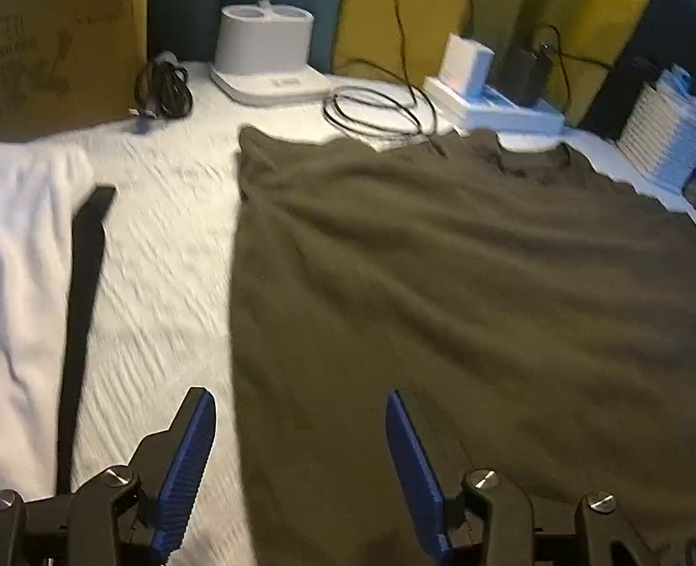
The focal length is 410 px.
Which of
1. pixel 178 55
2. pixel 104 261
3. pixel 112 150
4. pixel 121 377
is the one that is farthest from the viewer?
pixel 178 55

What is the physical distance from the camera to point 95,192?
0.662 ft

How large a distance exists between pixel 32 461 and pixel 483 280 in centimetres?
22.7

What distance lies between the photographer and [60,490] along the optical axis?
0.357 ft

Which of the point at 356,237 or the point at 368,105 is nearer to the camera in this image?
the point at 356,237

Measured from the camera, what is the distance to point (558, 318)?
0.210m

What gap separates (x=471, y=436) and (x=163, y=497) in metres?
0.123

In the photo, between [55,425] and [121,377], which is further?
[121,377]

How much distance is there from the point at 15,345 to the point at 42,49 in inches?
8.50

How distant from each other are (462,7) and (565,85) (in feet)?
0.634

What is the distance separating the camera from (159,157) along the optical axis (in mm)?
250

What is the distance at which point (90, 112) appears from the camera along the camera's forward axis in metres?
0.249

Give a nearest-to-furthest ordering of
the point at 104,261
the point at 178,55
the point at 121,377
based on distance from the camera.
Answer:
the point at 121,377 < the point at 104,261 < the point at 178,55

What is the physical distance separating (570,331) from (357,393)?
0.130 m

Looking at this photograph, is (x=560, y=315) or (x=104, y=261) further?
(x=560, y=315)

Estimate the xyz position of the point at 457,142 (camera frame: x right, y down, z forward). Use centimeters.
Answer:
(9.1, -11.3, 31.2)

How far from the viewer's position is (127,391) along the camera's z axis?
0.485 feet

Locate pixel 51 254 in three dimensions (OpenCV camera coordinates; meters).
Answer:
(-0.134, -0.014, 0.152)

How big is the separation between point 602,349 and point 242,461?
0.199m

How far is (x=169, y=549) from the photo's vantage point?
64 millimetres

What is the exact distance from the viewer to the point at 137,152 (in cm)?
24.9

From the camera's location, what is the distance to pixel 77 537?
5.0 centimetres

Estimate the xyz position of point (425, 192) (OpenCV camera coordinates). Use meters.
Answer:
(0.050, -0.056, 0.251)
